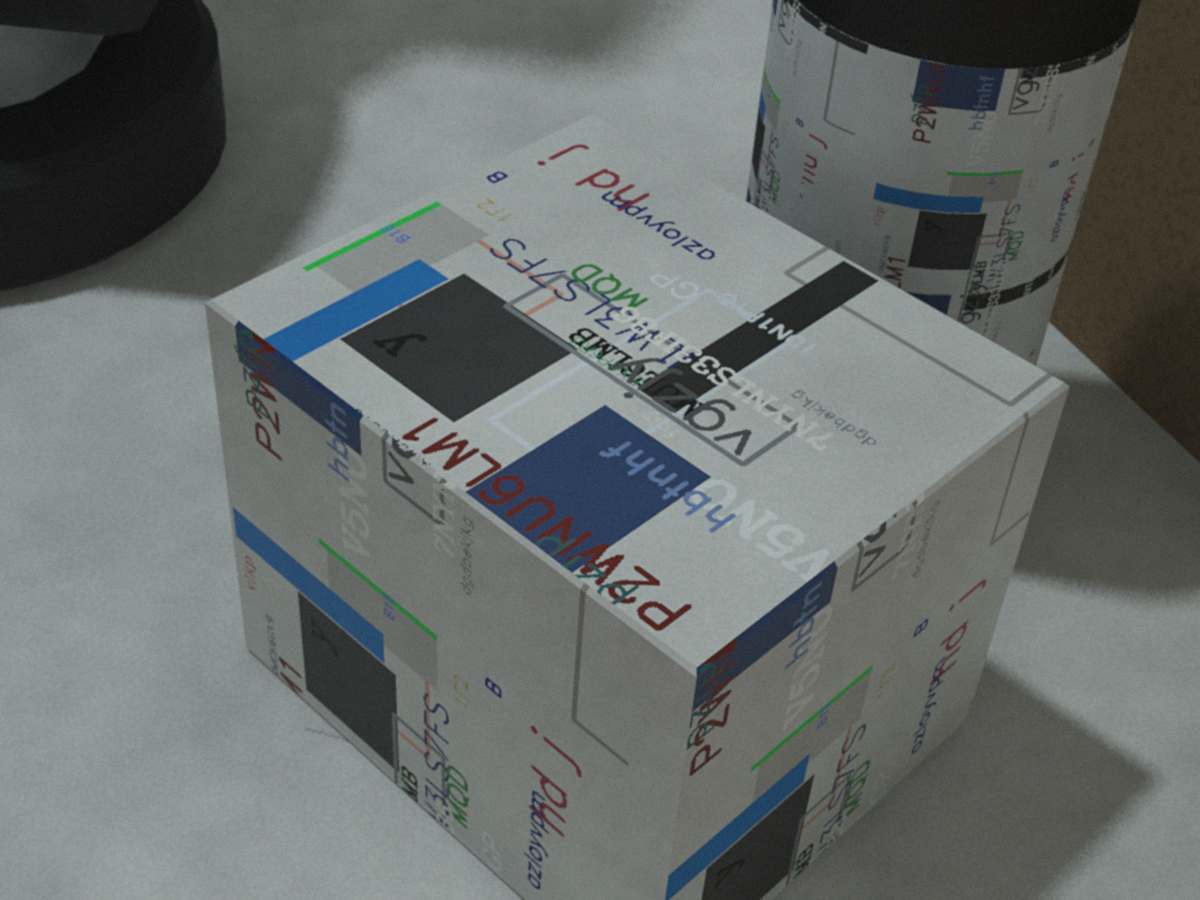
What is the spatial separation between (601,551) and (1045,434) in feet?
0.282

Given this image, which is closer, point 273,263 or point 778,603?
point 778,603

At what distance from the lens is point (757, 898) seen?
0.307m

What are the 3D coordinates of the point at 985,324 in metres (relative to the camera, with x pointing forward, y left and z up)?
(0.346, -0.076, 0.025)

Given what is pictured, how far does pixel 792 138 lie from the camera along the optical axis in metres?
0.334

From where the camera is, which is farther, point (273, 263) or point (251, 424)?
point (273, 263)

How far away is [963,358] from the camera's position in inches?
11.48

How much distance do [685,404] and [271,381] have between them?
0.069 m

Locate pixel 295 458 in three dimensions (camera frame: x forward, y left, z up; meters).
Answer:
(0.295, 0.052, -0.001)

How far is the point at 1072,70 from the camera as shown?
0.310 meters

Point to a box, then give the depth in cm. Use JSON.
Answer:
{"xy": [621, 516], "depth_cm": 25.9}

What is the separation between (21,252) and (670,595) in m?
0.242

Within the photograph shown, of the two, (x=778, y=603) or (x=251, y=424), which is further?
(x=251, y=424)

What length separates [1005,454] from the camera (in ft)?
0.929

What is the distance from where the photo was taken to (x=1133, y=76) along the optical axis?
39.6cm

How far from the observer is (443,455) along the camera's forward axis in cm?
26.7

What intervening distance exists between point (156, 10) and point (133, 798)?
23.8 cm

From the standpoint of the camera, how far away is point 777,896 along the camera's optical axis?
31.5 centimetres
